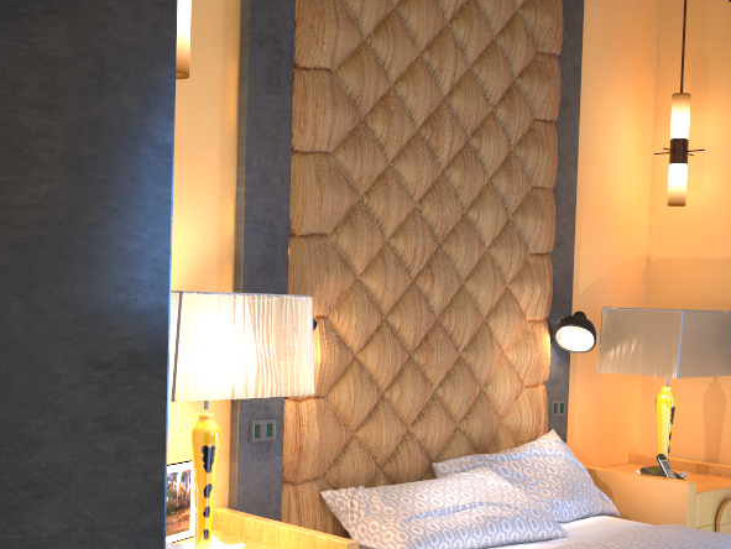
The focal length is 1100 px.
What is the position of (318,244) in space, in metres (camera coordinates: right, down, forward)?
(-0.17, -0.11, 3.94)

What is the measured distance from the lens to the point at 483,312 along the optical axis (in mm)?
4588

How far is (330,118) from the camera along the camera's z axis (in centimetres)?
396

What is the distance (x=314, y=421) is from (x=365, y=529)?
43cm

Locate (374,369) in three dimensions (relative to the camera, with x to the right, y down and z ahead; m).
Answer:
(0.03, 0.36, 4.14)

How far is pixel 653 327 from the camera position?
4.75m

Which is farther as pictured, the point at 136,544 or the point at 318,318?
the point at 318,318

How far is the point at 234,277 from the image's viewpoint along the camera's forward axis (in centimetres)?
379

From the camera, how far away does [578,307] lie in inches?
204

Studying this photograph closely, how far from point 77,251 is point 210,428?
1.30 metres

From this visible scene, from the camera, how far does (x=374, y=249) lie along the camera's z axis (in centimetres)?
412

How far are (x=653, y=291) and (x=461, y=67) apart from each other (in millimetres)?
1782

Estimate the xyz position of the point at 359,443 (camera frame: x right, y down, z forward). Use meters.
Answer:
(-0.02, 0.64, 4.11)

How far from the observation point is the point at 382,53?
13.7 ft

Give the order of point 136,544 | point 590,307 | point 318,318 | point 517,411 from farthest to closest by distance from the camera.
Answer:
point 590,307 → point 517,411 → point 318,318 → point 136,544

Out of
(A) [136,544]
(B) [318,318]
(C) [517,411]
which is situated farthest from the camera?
(C) [517,411]

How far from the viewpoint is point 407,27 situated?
4.28m

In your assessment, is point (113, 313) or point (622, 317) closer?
point (113, 313)

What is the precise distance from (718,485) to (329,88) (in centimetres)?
252

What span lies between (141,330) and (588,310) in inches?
136

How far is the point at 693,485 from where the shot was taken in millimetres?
4600

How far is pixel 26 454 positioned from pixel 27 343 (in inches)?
7.7

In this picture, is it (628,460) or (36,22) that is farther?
(628,460)
